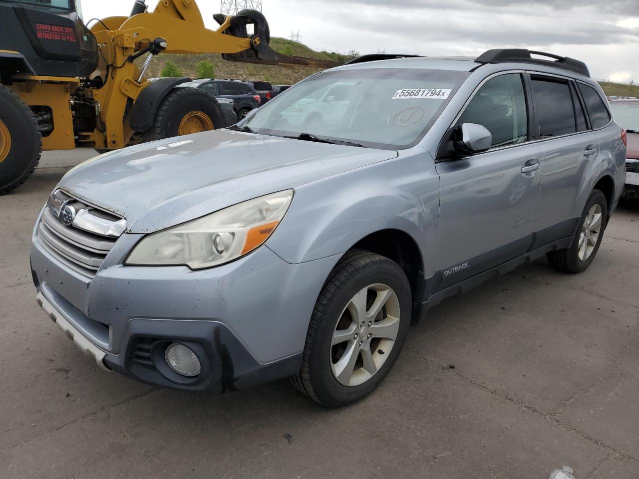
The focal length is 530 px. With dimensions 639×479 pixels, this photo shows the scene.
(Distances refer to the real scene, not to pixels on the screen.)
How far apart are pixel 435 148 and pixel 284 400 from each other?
1.54 metres

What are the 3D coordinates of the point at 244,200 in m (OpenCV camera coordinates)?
(-0.31, -0.16, 2.18)

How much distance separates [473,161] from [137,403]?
223cm

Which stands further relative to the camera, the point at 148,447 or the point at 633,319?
the point at 633,319

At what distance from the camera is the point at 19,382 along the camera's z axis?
275 centimetres

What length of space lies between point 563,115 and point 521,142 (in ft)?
2.59

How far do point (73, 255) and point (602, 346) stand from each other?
3.21 metres

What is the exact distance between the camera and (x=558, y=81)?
13.6ft

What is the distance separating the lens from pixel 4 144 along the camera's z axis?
6598mm

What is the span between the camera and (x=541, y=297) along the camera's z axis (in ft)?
14.0

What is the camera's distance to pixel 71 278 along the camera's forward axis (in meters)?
2.30

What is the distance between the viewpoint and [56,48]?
684 cm

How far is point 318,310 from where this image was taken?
2.29m

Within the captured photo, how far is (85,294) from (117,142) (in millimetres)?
6480

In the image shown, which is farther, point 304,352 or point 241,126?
point 241,126

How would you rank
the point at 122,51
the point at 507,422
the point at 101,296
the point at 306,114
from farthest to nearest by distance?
the point at 122,51
the point at 306,114
the point at 507,422
the point at 101,296

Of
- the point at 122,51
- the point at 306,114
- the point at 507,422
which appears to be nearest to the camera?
the point at 507,422

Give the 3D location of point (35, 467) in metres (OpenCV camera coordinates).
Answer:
(-1.16, 0.93, 2.18)

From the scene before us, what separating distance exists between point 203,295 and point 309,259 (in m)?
0.46

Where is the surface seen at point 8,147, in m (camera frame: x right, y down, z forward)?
(-3.83, -1.13, 6.59)

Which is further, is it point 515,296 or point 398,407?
point 515,296

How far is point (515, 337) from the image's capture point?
3549 millimetres

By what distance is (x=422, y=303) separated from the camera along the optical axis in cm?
294
